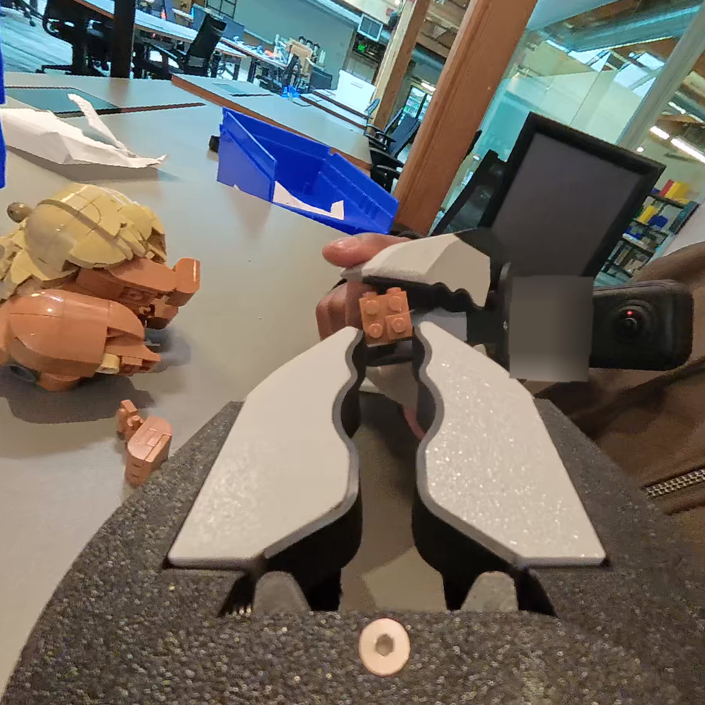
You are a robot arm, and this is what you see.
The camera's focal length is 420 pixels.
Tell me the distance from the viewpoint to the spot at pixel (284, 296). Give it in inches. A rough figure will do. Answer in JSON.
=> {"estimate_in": 15}
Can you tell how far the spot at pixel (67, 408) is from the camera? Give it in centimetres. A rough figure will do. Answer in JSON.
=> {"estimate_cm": 20}
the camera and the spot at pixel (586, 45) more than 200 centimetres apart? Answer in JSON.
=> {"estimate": true}
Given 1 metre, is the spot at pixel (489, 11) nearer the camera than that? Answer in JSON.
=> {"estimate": false}
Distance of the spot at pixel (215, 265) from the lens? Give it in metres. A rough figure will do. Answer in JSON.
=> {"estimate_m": 0.37}
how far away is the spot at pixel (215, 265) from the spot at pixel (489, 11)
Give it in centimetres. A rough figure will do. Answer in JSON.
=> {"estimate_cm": 150}
